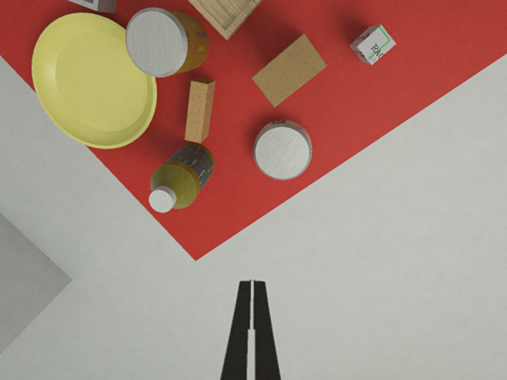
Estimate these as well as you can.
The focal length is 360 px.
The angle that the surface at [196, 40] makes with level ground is 90 degrees.
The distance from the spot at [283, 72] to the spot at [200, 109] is 6.7 in.
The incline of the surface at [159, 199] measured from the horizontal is 0 degrees.
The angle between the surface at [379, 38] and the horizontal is 0 degrees.
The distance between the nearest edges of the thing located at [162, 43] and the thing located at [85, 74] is 0.5 in.
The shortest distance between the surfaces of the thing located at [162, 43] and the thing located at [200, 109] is 0.5 in.
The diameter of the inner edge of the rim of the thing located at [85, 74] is 7.1 in.
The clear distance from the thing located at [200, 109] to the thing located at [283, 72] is 3.0 in.
